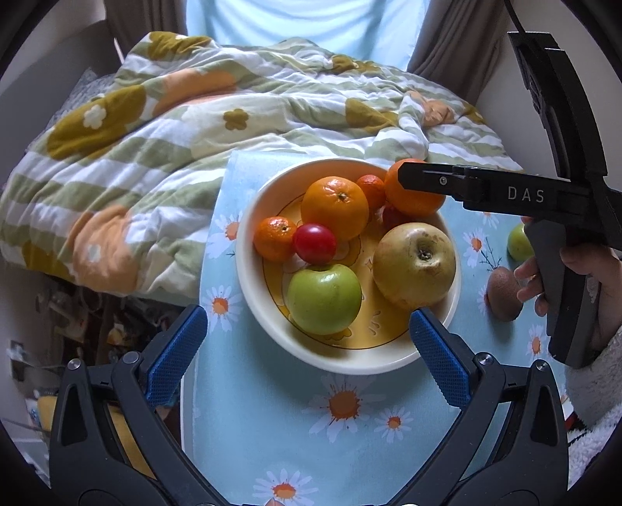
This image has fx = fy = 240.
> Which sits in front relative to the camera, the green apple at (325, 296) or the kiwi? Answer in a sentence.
From the camera's viewpoint, the closer of the green apple at (325, 296) and the kiwi is the green apple.
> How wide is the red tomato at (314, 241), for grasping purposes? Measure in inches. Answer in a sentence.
From the image, the width of the red tomato at (314, 241) is estimated at 1.2 inches.
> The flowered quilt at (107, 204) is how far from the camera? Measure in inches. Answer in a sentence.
Looking through the camera, the flowered quilt at (107, 204) is about 16.2 inches away.
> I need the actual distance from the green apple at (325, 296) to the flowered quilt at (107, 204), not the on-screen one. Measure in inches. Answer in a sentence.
The green apple at (325, 296) and the flowered quilt at (107, 204) are 22.2 inches apart.
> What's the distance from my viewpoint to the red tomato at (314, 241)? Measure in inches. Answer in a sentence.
From where the picture was taken, the red tomato at (314, 241) is about 6.6 inches away.
